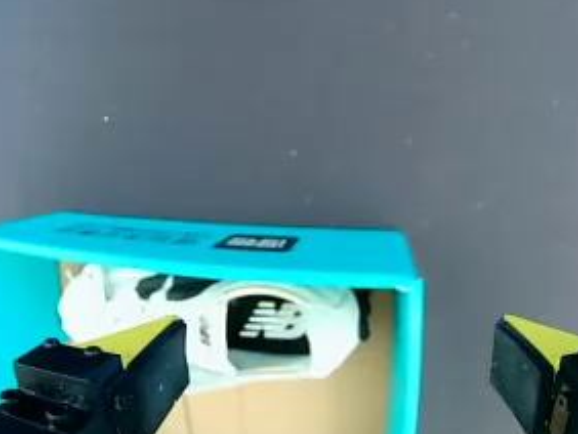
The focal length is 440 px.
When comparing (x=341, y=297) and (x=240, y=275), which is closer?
(x=240, y=275)

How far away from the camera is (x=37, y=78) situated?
419 millimetres

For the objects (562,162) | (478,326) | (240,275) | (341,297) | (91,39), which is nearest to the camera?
(240,275)

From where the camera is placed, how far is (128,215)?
0.41 m

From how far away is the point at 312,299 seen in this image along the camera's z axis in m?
0.29

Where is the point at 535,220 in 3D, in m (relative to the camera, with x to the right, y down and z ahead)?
(0.216, 0.008, 0.339)

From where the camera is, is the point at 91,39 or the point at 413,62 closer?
the point at 413,62

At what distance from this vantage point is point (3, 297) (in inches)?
13.79

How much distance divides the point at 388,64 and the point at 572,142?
0.598 ft

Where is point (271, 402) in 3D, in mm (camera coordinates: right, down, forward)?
(-21, 186, 407)

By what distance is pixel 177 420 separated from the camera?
435 millimetres

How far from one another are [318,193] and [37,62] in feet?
1.16

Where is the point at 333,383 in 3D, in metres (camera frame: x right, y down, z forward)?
(0.038, 0.161, 0.393)

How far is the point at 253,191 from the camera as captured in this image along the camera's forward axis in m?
0.38

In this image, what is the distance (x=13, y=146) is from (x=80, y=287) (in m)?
0.22

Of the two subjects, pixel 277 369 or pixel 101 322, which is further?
pixel 101 322

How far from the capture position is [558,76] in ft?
1.03

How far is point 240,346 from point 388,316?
0.14 meters

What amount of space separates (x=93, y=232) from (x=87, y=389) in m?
0.30

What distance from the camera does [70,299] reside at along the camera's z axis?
1.183 ft

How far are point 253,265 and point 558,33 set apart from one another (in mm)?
327

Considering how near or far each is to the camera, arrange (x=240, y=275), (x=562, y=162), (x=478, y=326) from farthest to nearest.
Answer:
(x=478, y=326) → (x=562, y=162) → (x=240, y=275)

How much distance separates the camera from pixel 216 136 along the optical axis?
384 millimetres
